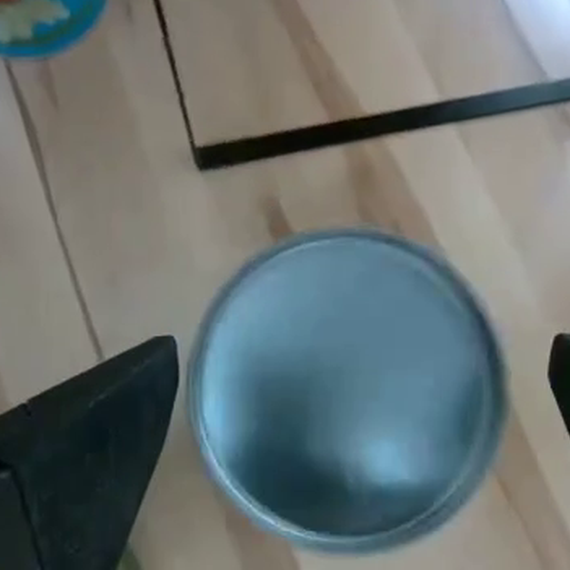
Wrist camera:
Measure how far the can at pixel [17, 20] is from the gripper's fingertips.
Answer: ~7.8in.
